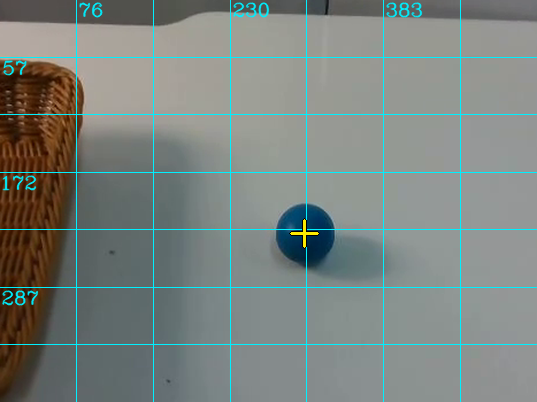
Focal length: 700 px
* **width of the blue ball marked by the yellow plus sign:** 4 cm
